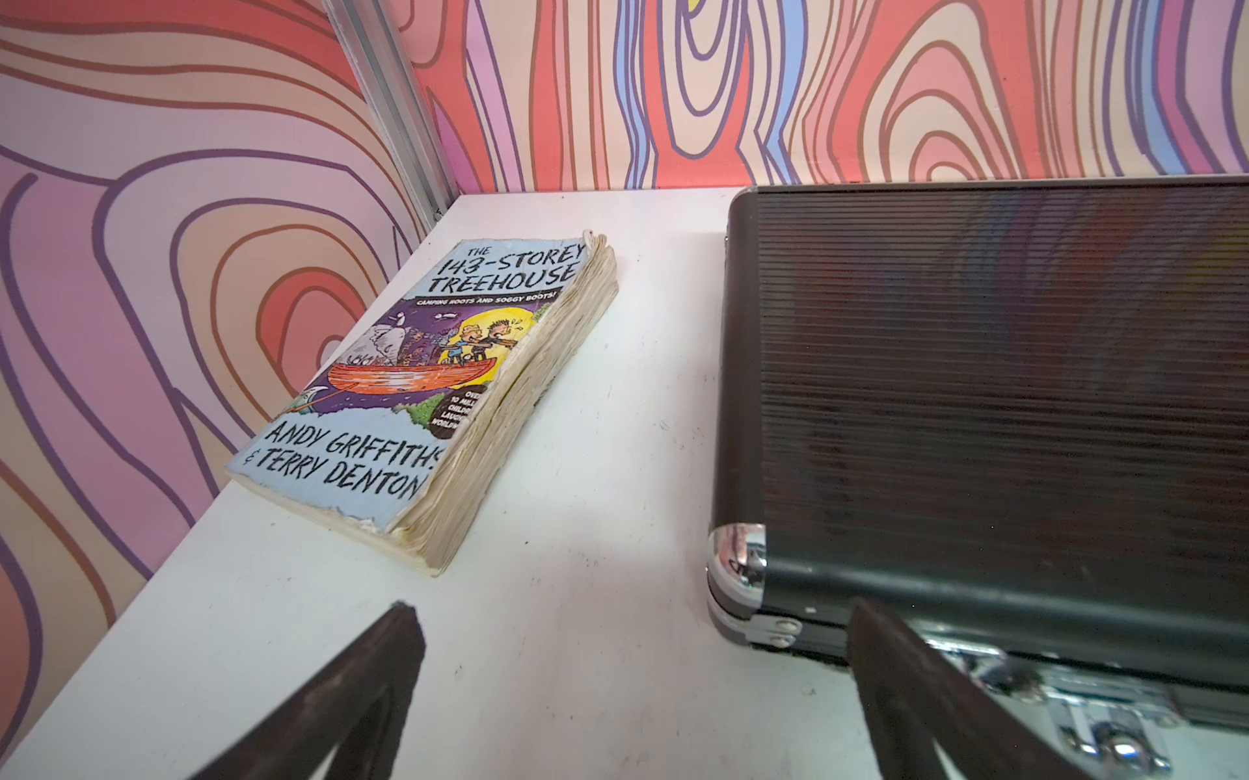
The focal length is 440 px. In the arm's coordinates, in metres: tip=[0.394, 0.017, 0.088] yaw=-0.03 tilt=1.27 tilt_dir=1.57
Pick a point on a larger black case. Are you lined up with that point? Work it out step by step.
Larger black case: pixel (979, 371)
Spot straight below the gripper: (643, 713)
Gap right in the picture: about 0.119 m
Gap up in the picture: about 0.075 m
Picture right, in the arm's axes = (cos(yaw), sin(yaw)) = (cos(-0.03), sin(-0.03)) = (1.000, -0.030)
Picture up, in the arm's axes = (-sin(yaw), cos(yaw)) = (0.030, 1.000)
Move = gap right * picture right + gap up * picture up = 0.119 * (1.000, -0.030) + 0.075 * (0.030, 1.000) = (0.121, 0.071) m
Target = tip + move = (0.394, 0.017) + (0.121, 0.071) = (0.515, 0.088) m
Length of the move = sqrt(0.121^2 + 0.071^2) = 0.140 m
Lined up (within 0.02 m)? 0.140 >= 0.02, so no
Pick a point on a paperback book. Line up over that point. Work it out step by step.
Paperback book: pixel (432, 379)
Spot straight below the gripper: (643, 713)
Gap right in the picture: about -0.103 m
Gap up in the picture: about 0.129 m
Picture right, in the arm's axes = (cos(yaw), sin(yaw)) = (cos(-0.03), sin(-0.03)) = (1.000, -0.030)
Picture up, in the arm's axes = (-sin(yaw), cos(yaw)) = (0.030, 1.000)
Move = gap right * picture right + gap up * picture up = -0.103 * (1.000, -0.030) + 0.129 * (0.030, 1.000) = (-0.099, 0.132) m
Target = tip + move = (0.394, 0.017) + (-0.099, 0.132) = (0.295, 0.149) m
Length of the move = sqrt((-0.099)^2 + 0.132^2) = 0.165 m
Lined up before the move (within 0.02 m)? 0.165 >= 0.02, so no
